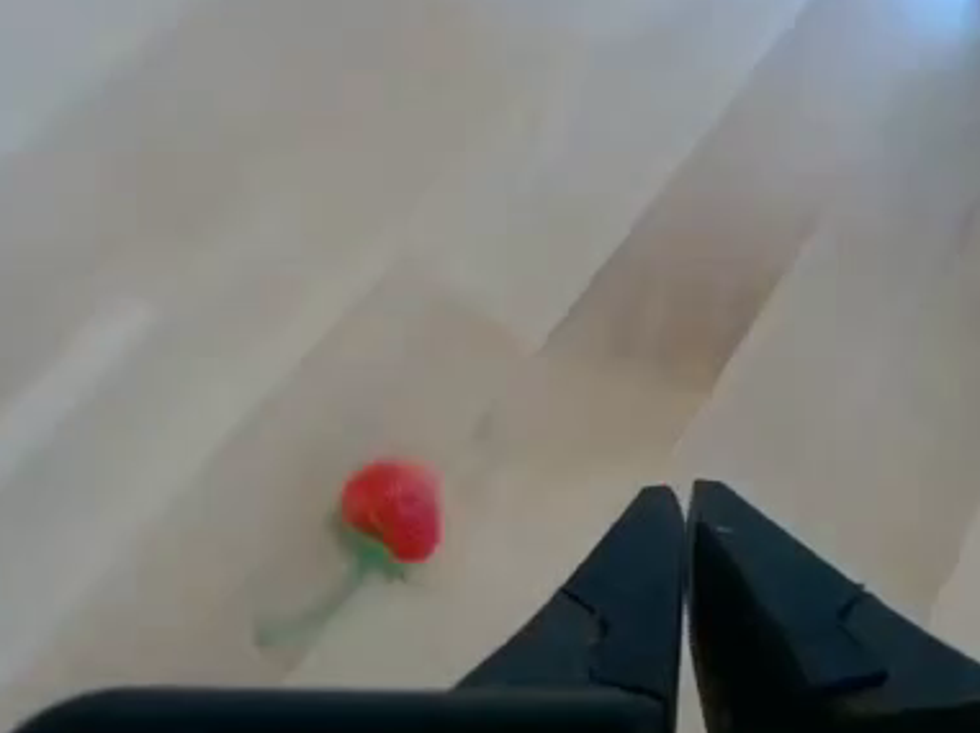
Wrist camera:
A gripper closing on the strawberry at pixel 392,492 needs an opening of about 2.4 cm.
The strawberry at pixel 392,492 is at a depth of 21.1 cm.
